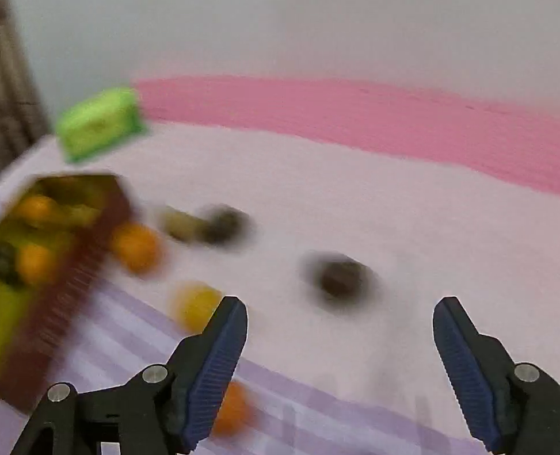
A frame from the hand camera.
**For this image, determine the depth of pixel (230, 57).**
Approx. 21.8 inches.

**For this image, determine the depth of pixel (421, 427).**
Approx. 6.4 inches.

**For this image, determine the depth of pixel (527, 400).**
Approx. 2.2 inches.

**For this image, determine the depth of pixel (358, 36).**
Approx. 16.7 inches.

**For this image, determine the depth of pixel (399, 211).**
Approx. 11.3 inches.

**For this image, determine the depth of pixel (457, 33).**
Approx. 13.8 inches.

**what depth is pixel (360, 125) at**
Approx. 15.7 inches.

